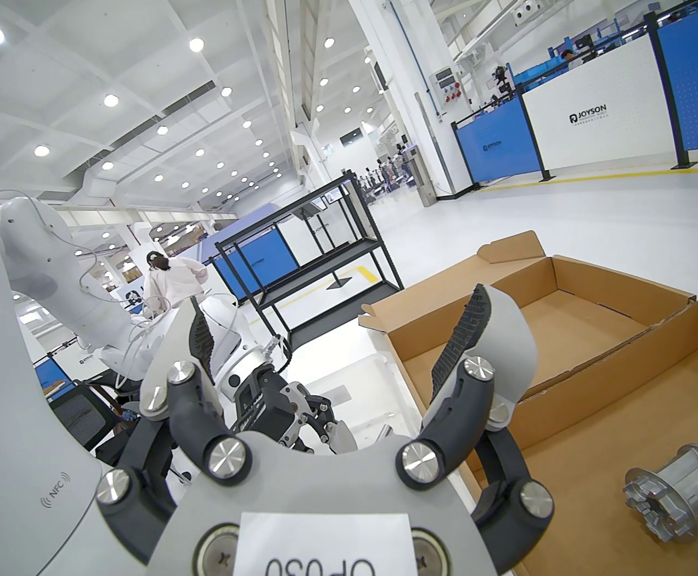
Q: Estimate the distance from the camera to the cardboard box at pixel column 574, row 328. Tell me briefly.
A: It's roughly 0.39 m from the lens.
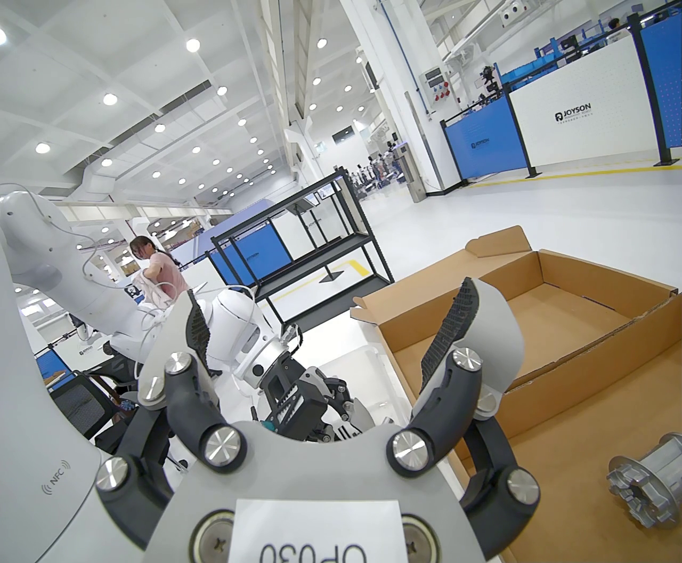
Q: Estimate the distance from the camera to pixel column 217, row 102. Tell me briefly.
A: It's roughly 4.65 m from the lens.
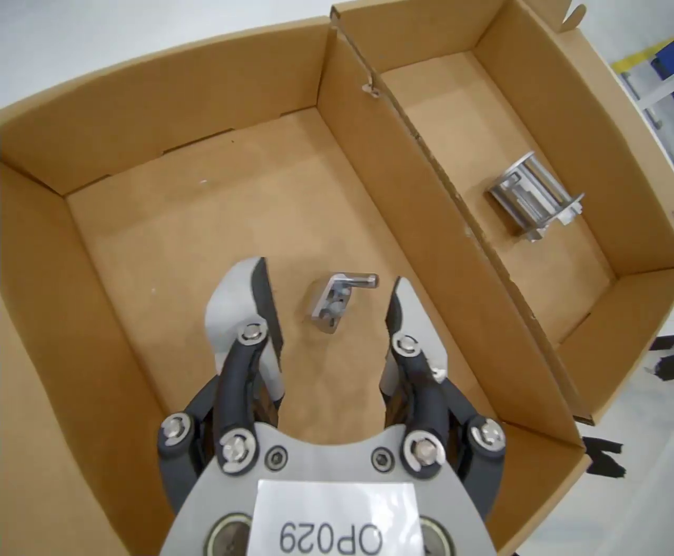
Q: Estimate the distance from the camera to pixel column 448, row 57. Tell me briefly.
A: It's roughly 0.25 m from the lens.
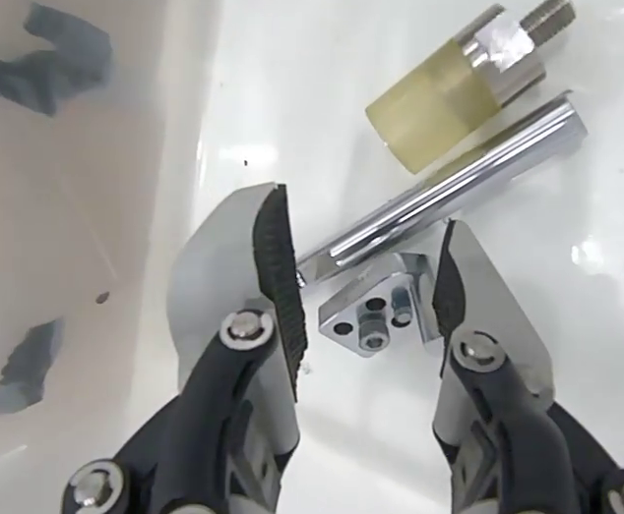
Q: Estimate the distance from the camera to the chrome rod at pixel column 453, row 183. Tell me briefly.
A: It's roughly 0.14 m from the lens.
